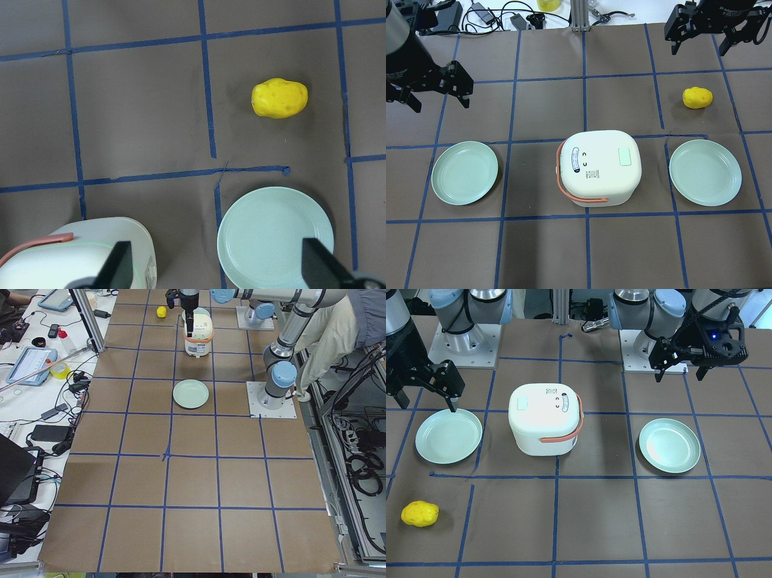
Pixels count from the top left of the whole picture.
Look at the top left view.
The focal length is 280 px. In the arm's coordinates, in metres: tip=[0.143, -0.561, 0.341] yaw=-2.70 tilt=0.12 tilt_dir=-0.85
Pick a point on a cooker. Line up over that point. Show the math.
Cooker: pixel (79, 256)
Spot straight below the gripper: (208, 181)
Gap right in the picture ~ -0.157 m
Gap up in the picture ~ -0.068 m
Picture right, in the arm's axes = (cos(yaw), sin(yaw)) = (cos(-2.70), sin(-2.70)) = (-0.904, -0.427)
Picture up, in the arm's axes = (-sin(yaw), cos(yaw)) = (0.427, -0.904)
Move = gap right * picture right + gap up * picture up = -0.157 * (-0.904, -0.427) + (-0.068) * (0.427, -0.904) = (0.113, 0.129) m
New position = tip + move = (0.143, -0.561) + (0.113, 0.129) = (0.256, -0.432) m
Length of the move = sqrt(0.113**2 + 0.129**2) = 0.171 m
Lined up before the move (within 0.02 m)? 0.171 >= 0.02, so no
